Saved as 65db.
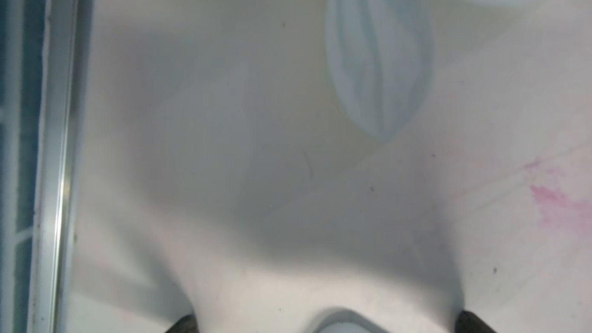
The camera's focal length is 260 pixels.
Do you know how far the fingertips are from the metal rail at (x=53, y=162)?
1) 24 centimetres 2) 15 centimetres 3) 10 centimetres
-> 3
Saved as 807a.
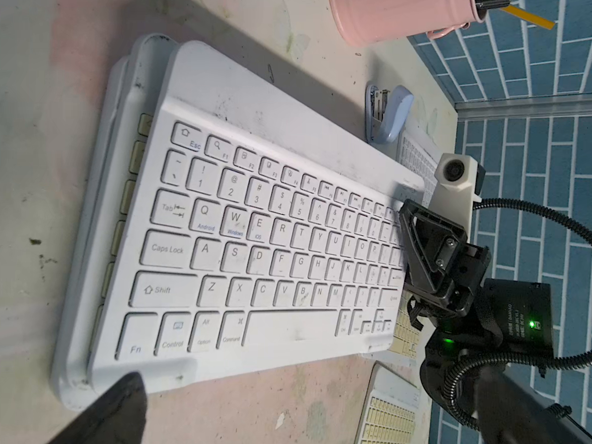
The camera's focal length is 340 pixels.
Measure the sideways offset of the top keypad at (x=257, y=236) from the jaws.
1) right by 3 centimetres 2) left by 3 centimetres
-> 2
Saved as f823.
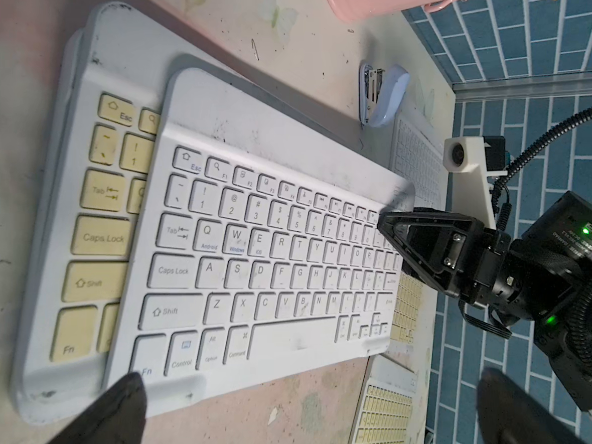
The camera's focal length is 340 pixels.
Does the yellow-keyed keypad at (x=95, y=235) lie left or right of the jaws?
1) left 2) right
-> 1
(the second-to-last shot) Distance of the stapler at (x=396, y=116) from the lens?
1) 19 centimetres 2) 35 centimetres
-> 2
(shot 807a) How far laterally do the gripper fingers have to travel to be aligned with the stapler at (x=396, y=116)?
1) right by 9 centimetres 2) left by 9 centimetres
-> 1
